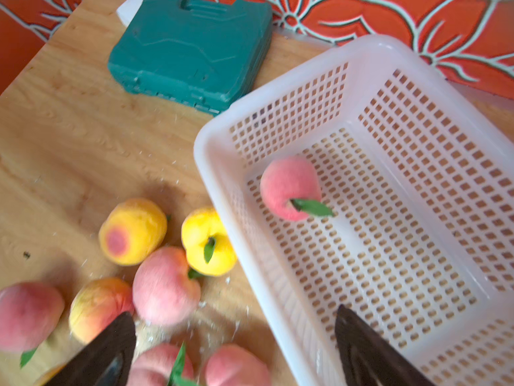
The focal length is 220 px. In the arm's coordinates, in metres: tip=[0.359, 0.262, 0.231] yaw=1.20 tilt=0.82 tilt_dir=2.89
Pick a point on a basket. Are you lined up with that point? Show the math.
Basket: at (436, 251)
Spot straight below the gripper: (258, 295)
Error right in the image ≈ 0.221 m
Error up in the image ≈ 0.049 m
Image right, in the arm's axes = (cos(yaw), sin(yaw)) = (cos(1.20), sin(1.20)) = (0.362, 0.932)
Image up, in the arm's axes = (-sin(yaw), cos(yaw)) = (-0.932, 0.362)
Move = error right * image right + error up * image up = 0.221 * (0.362, 0.932) + 0.049 * (-0.932, 0.362) = (0.034, 0.224) m
New position = tip + move = (0.359, 0.262) + (0.034, 0.224) = (0.393, 0.486) m
Distance to move = sqrt(0.034^2 + 0.224^2) = 0.227 m
Lined up (within 0.02 m)? 0.227 >= 0.02, so no
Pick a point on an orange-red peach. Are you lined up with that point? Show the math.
Orange-red peach: at (20, 316)
Spot straight below the gripper: (258, 295)
Error right in the image ≈ -0.280 m
Error up in the image ≈ -0.022 m
Image right, in the arm's axes = (cos(yaw), sin(yaw)) = (cos(1.20), sin(1.20)) = (0.362, 0.932)
Image up, in the arm's axes = (-sin(yaw), cos(yaw)) = (-0.932, 0.362)
Move = error right * image right + error up * image up = -0.280 * (0.362, 0.932) + (-0.022) * (-0.932, 0.362) = (-0.081, -0.269) m
New position = tip + move = (0.359, 0.262) + (-0.081, -0.269) = (0.278, -0.007) m
Distance to move = sqrt((-0.081)^2 + (-0.269)^2) = 0.281 m
Lined up (within 0.02 m)? 0.281 >= 0.02, so no
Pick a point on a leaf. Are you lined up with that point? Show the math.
Leaf: at (312, 206)
Spot straight below the gripper: (258, 295)
Error right in the image ≈ 0.064 m
Error up in the image ≈ 0.088 m
Image right, in the arm's axes = (cos(yaw), sin(yaw)) = (cos(1.20), sin(1.20)) = (0.362, 0.932)
Image up, in the arm's axes = (-sin(yaw), cos(yaw)) = (-0.932, 0.362)
Move = error right * image right + error up * image up = 0.064 * (0.362, 0.932) + 0.088 * (-0.932, 0.362) = (-0.059, 0.092) m
New position = tip + move = (0.359, 0.262) + (-0.059, 0.092) = (0.300, 0.354) m
Distance to move = sqrt((-0.059)^2 + 0.092^2) = 0.109 m
Lined up (within 0.02 m)? 0.109 >= 0.02, so no
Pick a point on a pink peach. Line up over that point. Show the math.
Pink peach: at (166, 295)
Spot straight below the gripper: (258, 295)
Error right in the image ≈ -0.095 m
Error up in the image ≈ 0.003 m
Image right, in the arm's axes = (cos(yaw), sin(yaw)) = (cos(1.20), sin(1.20)) = (0.362, 0.932)
Image up, in the arm's axes = (-sin(yaw), cos(yaw)) = (-0.932, 0.362)
Move = error right * image right + error up * image up = -0.095 * (0.362, 0.932) + 0.003 * (-0.932, 0.362) = (-0.037, -0.087) m
New position = tip + move = (0.359, 0.262) + (-0.037, -0.087) = (0.322, 0.175) m
Distance to move = sqrt((-0.037)^2 + (-0.087)^2) = 0.095 m
Lined up already (within 0.02 m)? 0.095 >= 0.02, so no
